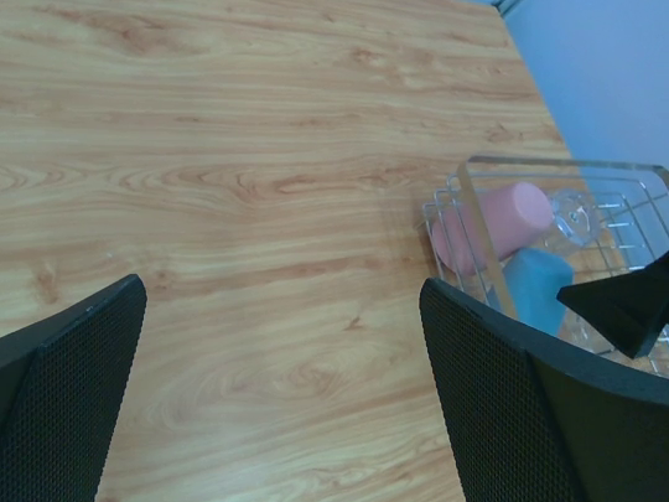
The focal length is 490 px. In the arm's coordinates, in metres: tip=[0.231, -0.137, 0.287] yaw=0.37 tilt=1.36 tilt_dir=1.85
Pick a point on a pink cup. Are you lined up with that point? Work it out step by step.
Pink cup: at (518, 211)
Where the gripper would land if lowered vertically: (142, 399)
Error right in the image ≈ 0.304 m
Error up in the image ≈ 0.169 m
Image right, in the arm's axes = (cos(yaw), sin(yaw)) = (cos(0.37), sin(0.37)) = (0.932, 0.362)
Image up, in the arm's axes = (-sin(yaw), cos(yaw)) = (-0.362, 0.932)
Move = error right * image right + error up * image up = 0.304 * (0.932, 0.362) + 0.169 * (-0.362, 0.932) = (0.222, 0.268) m
Goal = tip + move = (0.231, -0.137) + (0.222, 0.268) = (0.453, 0.131) m
Distance to move = sqrt(0.222^2 + 0.268^2) = 0.348 m
Lined up (within 0.02 m)? 0.348 >= 0.02, so no
